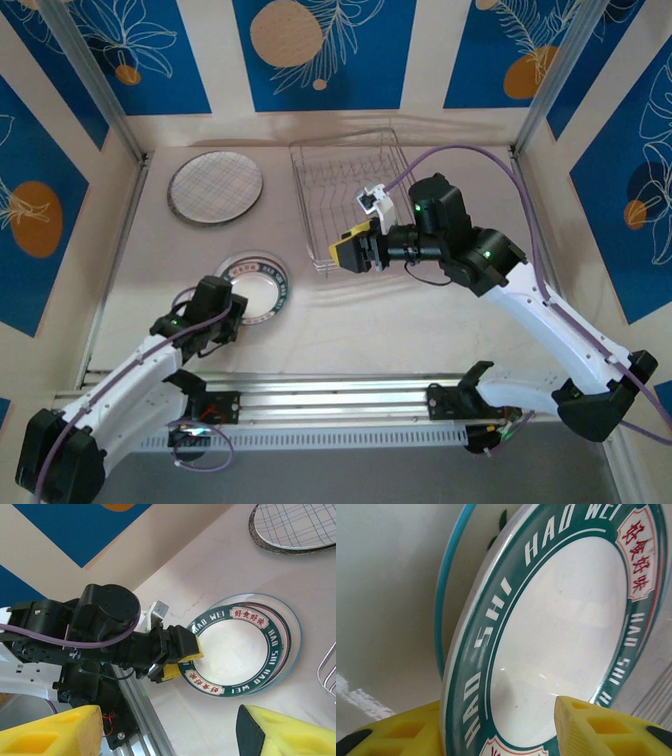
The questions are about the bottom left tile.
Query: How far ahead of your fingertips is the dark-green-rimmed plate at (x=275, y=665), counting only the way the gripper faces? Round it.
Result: 26cm
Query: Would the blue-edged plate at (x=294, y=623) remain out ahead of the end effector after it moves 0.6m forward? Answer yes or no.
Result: No
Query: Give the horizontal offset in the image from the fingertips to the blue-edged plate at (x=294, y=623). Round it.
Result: 21cm right
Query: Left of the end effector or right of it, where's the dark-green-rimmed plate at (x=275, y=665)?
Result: Right
